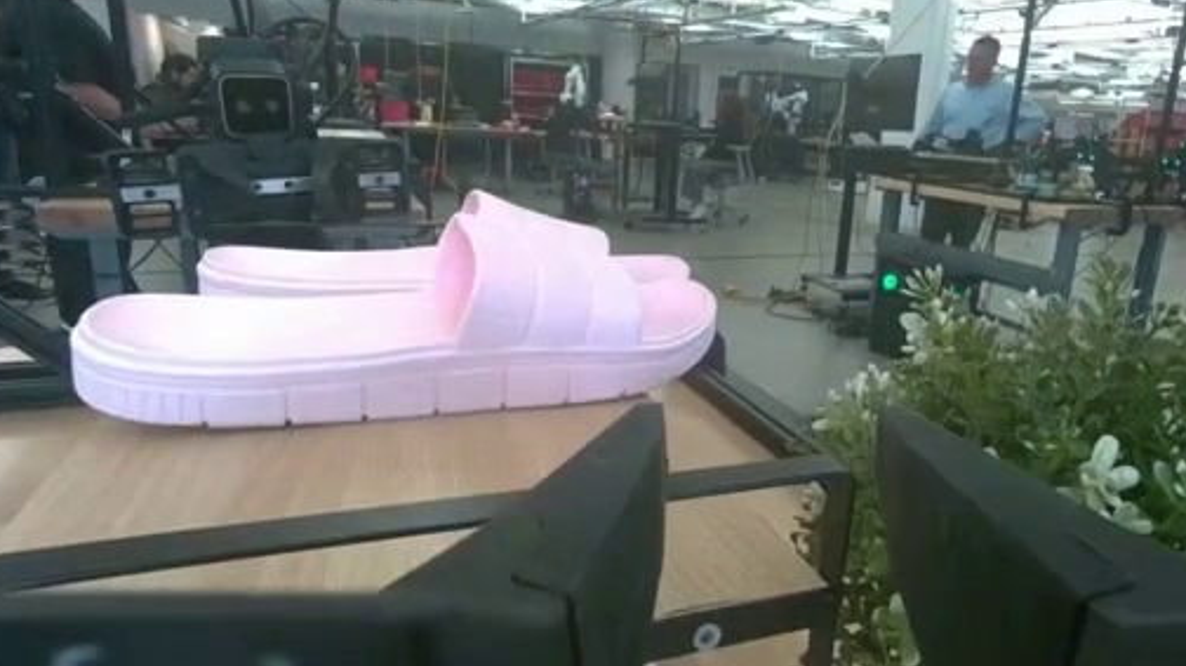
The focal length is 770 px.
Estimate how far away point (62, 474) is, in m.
0.232
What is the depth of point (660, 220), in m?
4.822
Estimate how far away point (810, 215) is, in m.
4.743
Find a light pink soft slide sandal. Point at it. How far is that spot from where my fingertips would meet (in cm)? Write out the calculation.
Where the fingertips would meet: pixel (768, 467), depth: about 10.9 cm
Light pink soft slide sandal: pixel (535, 328), depth: about 29.9 cm
Ahead = object depth - fingertip depth = 29.9 - 10.9 = 19.0 cm
Right of the fingertips: about -7.2 cm
Down from the fingertips: about -2.2 cm
Straight-line distance = sqrt(ahead^2 + right^2 + down^2) = sqrt(19.0^2 + (-7.2)^2 + (-2.2)^2) = 20.4 cm
